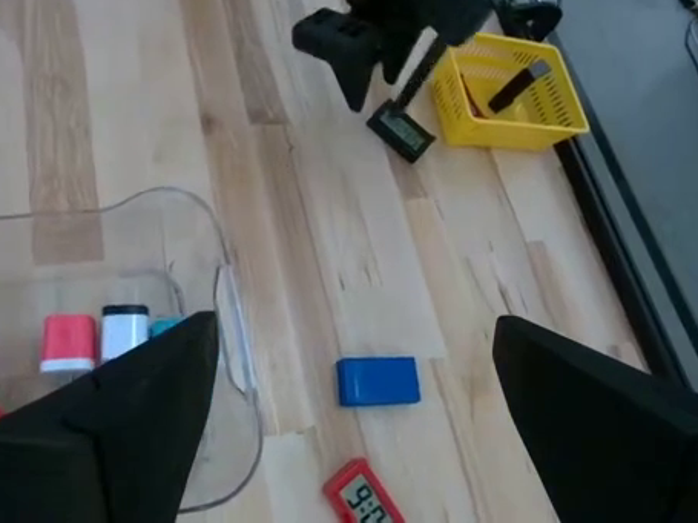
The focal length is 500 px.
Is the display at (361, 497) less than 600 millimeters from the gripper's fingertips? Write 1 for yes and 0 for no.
1
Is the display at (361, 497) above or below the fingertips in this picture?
below
